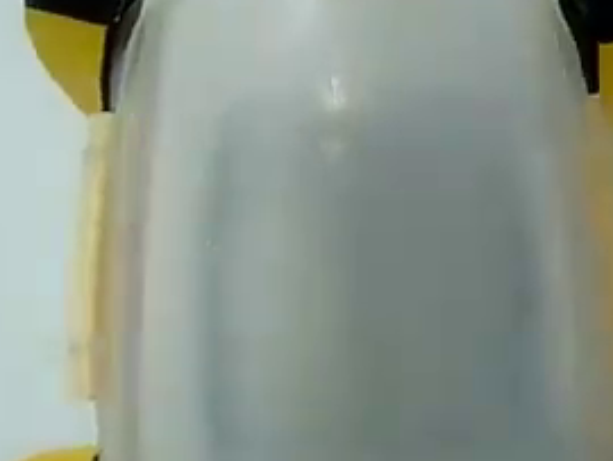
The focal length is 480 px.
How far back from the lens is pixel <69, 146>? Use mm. Roughly 193 mm
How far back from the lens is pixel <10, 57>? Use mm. Roughly 214 mm
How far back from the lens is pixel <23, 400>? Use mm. Roughly 170 mm
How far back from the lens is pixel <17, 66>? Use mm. Roughly 211 mm
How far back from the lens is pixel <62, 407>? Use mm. Roughly 167 mm
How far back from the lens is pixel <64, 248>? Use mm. Roughly 181 mm
